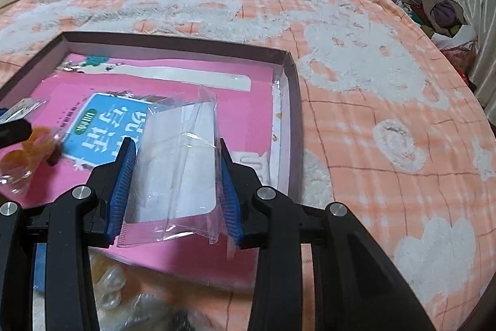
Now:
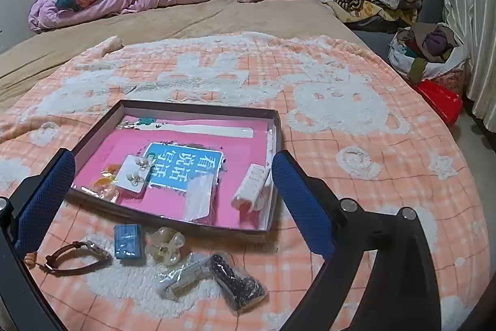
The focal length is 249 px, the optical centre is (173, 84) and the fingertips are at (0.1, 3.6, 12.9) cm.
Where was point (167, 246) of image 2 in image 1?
[96, 287]
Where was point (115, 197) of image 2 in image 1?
[27, 185]
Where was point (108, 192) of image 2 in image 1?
[19, 175]
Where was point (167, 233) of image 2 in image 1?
[96, 266]
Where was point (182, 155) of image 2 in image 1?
[137, 116]
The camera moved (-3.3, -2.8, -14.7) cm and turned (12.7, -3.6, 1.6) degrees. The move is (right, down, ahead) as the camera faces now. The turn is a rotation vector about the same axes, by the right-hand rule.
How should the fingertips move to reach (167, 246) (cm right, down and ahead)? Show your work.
Match in image 1: (96, 287)
Lens distortion: too large to triangulate
Estimated depth ≈ 23.0 cm
Right of the camera ≈ -0.7 cm
Down from the camera ≈ 17.7 cm
From the fingertips = (right, down, depth) - fingertips = (-0.7, 17.7, 23.0) - (0.1, 3.6, 12.9) = (-0.8, 14.1, 10.1) cm
Would the fingertips close on that exact spot? no
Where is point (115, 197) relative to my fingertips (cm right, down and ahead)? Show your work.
Match in image 1: (27, 185)
Lens distortion: too large to triangulate
Estimated depth ≈ 30.8 cm
Right of the camera ≈ -8.0 cm
Down from the camera ≈ 15.5 cm
From the fingertips = (right, down, depth) - fingertips = (-8.0, 15.5, 30.8) - (0.1, 3.6, 12.9) = (-8.1, 11.9, 17.9) cm
Would the fingertips close on that exact spot? no
